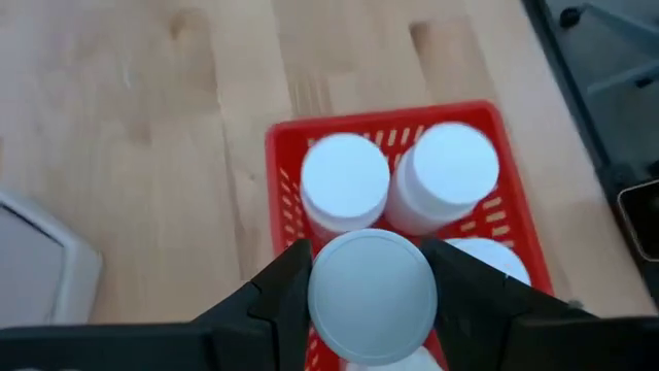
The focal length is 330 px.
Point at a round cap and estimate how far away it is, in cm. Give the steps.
Pixel: (454, 156)
Opposite edges: (412, 163), (497, 163)
Span in the image = 497 − 412 = 85 px
Real span ≈ 3.5 cm
Depth = focal length × real span / span in the image = 330 × 3.5 / 85 = 13.6 cm
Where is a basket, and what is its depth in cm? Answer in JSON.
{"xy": [499, 222], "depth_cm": 16.2}
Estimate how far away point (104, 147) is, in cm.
21.4
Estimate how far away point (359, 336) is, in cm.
8.5
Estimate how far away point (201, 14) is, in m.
0.245
